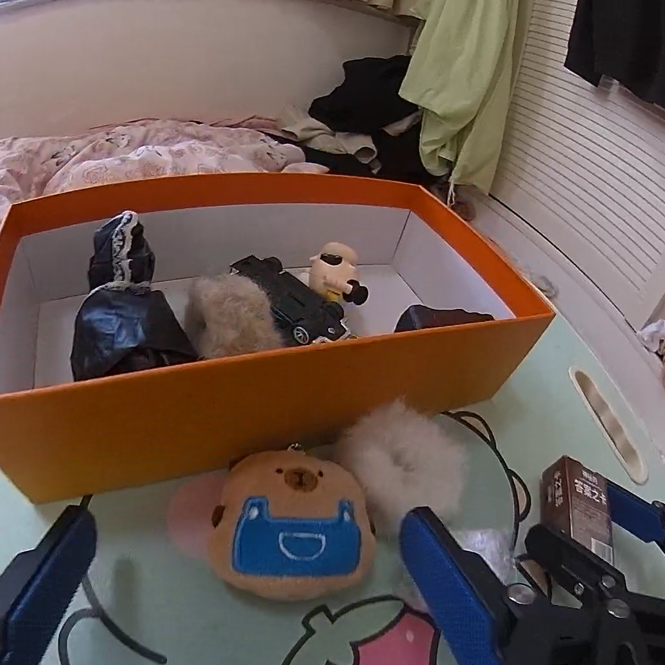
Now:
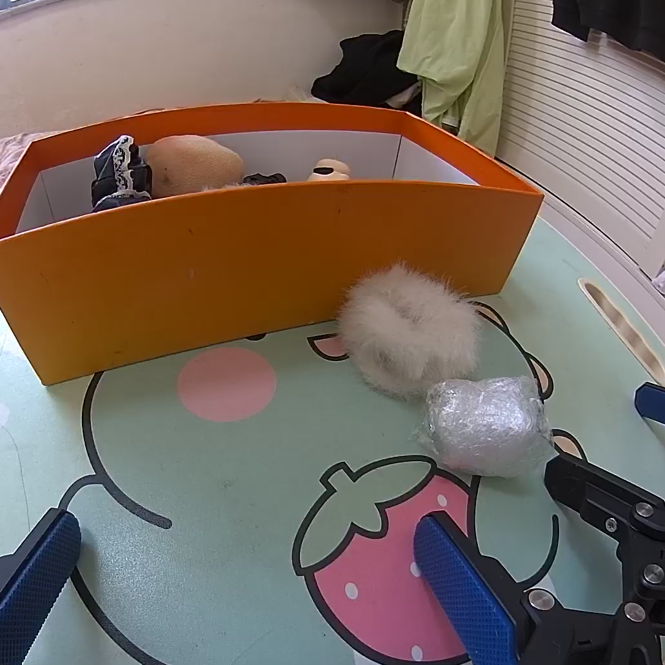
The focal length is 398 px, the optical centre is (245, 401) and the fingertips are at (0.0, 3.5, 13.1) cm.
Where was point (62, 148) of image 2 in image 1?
[52, 211]
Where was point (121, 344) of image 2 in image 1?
[110, 474]
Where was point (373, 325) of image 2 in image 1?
[367, 476]
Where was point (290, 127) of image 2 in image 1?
[296, 199]
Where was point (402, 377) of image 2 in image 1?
[389, 524]
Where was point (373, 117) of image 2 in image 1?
[382, 190]
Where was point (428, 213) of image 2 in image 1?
[441, 355]
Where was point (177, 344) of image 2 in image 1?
[167, 474]
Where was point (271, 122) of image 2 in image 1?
[276, 193]
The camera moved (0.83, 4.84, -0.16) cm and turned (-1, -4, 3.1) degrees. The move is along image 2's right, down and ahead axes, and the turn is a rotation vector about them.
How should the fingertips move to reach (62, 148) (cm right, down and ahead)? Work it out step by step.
Match in image 1: (52, 211)
Lens distortion: too large to triangulate
Depth ≈ 16.8 cm
Right of the camera ≈ -10.0 cm
Down from the camera ≈ -13.8 cm
Offset = (right, down, depth) - fingertips = (-10.0, -13.8, 16.8) - (0.0, 3.5, 13.1) = (-10.0, -17.3, 3.7) cm
Would the fingertips close on that exact spot? no
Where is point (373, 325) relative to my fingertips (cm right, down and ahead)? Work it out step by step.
Match in image 1: (367, 476)
Lens distortion: small
Corrected for the turn = (367, 476) rotated by (1, 4, -3.1) degrees = (401, 463)
Parallax in y = 463 - 325 = 138 px
Pixels from centre = 463 - 401 = 62 px
Depth = (focal length · move down - pixels from centre · move ahead) / parallax = (398 · 4.84 - 62 · (-0.16)) / 138 = (1926.32 - (-9.92)) / 138 = 1936.24 / 138 = 14.0 cm
Right of the camera ≈ 4.8 cm
Down from the camera ≈ -2.8 cm
Offset = (right, down, depth) - fingertips = (4.8, -2.8, 14.0) - (0.0, 3.5, 13.1) = (4.8, -6.3, 0.9) cm
Would the fingertips close on that exact spot? no
